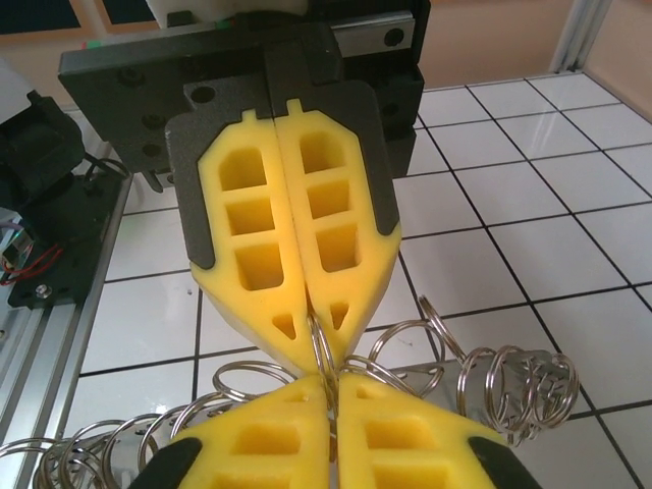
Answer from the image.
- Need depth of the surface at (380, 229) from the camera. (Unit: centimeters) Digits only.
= 9.6
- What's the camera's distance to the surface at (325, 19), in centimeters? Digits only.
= 12.0
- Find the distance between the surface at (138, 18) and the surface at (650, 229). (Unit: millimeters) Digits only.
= 707
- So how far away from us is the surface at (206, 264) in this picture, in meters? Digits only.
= 0.092
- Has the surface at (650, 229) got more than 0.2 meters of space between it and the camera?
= Yep
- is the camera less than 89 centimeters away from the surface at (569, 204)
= Yep
